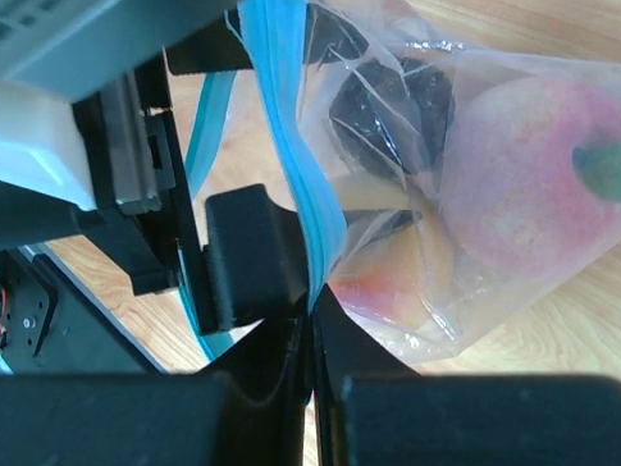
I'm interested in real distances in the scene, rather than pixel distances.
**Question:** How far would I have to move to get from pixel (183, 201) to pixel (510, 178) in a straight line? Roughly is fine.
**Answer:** 6 in.

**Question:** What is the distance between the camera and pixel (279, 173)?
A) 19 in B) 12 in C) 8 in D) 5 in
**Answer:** B

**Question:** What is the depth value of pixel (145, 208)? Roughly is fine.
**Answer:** 4 in.

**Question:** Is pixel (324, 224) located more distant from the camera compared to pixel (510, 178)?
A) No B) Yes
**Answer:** A

